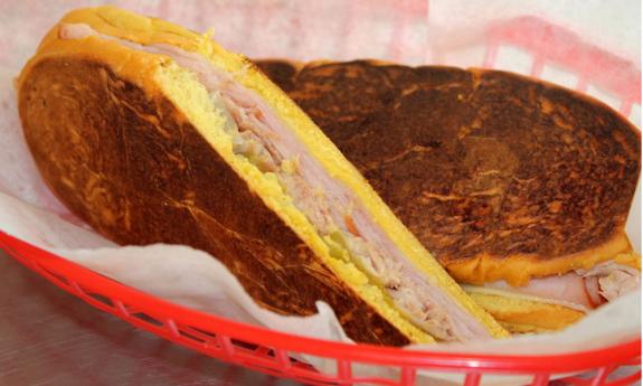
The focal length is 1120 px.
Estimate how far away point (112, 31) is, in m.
0.34
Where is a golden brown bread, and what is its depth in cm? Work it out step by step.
Location: (215, 178)
Edge pixels: (37, 54), (503, 336)
Span in the image = √((503 - 37)² + (336 - 54)²) = 545 px
Actual span ≈ 16.0 cm
Depth = focal length × actual span / span in the image = 1120 × 16.0 / 545 = 32.9 cm
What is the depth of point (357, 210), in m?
0.33
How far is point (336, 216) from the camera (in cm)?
32.7
